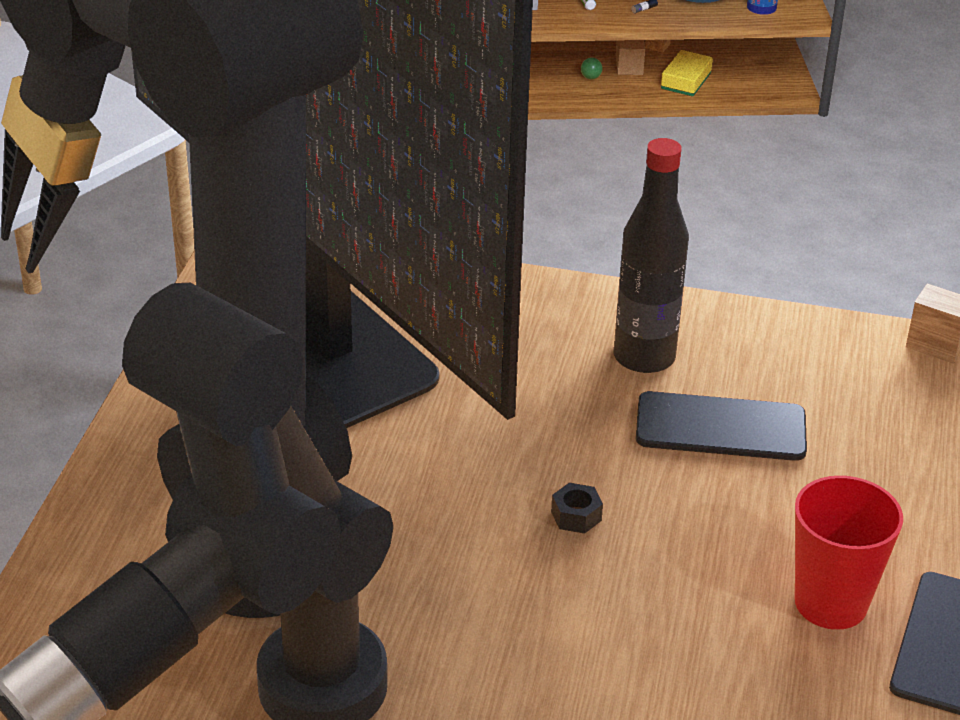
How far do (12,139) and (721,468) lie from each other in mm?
677

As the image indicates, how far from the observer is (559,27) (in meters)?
3.250

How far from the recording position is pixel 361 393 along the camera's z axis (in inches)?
67.25

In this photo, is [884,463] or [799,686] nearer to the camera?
[799,686]

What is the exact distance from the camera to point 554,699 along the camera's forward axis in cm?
143.7

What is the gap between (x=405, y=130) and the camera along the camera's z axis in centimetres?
145.2

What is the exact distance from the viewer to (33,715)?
1.102 metres

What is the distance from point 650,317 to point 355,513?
20.05 inches

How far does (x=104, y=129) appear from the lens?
2406mm

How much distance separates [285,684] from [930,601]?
529 millimetres

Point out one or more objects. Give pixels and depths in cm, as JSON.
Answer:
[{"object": "cup", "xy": [835, 568], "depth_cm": 144.8}, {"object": "nut", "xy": [577, 499], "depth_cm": 160.3}]

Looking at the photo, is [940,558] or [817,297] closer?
[940,558]

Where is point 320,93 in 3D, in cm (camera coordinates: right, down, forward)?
(-13.3, -22.1, 154.5)

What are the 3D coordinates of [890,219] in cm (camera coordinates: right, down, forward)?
(68.6, -23.5, 310.7)

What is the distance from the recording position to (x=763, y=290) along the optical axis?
294.1 cm

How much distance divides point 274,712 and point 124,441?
0.364 m

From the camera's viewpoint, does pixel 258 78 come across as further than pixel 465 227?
No

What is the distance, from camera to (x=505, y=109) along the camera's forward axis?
1.324m
